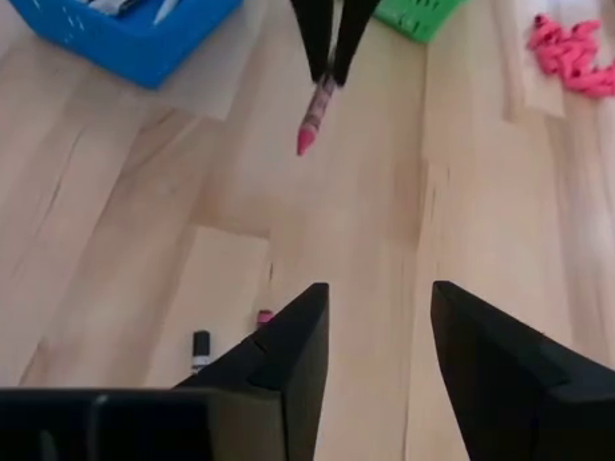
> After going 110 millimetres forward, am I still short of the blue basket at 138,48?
Yes.
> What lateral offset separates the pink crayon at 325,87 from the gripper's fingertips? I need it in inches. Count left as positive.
+0.8
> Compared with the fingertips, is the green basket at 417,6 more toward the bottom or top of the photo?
Top.
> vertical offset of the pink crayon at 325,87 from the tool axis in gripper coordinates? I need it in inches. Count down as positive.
-1.7
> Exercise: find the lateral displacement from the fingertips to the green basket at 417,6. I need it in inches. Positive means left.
-1.9
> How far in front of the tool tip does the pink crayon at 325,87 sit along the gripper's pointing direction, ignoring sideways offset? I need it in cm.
12.8
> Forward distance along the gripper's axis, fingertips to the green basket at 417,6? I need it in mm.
288
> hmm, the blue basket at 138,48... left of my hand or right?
left
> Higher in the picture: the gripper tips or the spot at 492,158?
The spot at 492,158.
